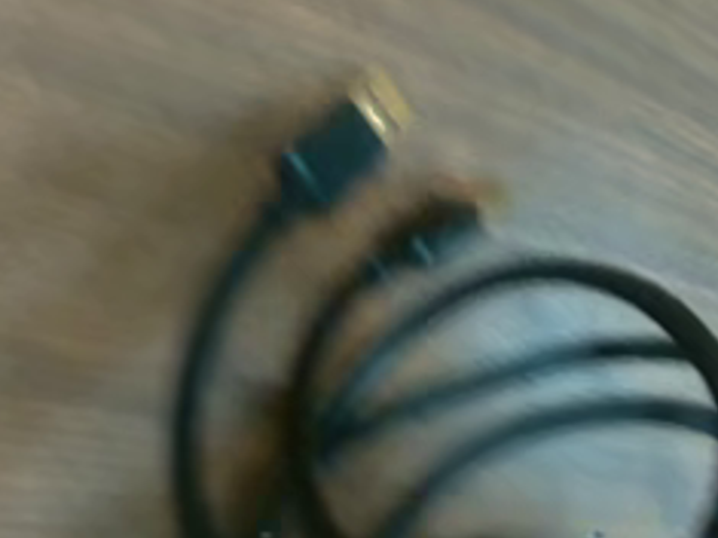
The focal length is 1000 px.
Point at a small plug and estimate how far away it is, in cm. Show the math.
Pixel: (337, 157)
Edges: (319, 122), (371, 174)
Apparent size = sqrt((371 - 319)**2 + (174 - 122)**2) = 74 px
Actual size ~ 1.4 cm
Distance = focal length * actual size / apparent size = 1000 * 1.4 / 74 = 18.9 cm
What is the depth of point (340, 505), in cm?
21.1
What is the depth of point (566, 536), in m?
0.260
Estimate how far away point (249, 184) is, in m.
0.188
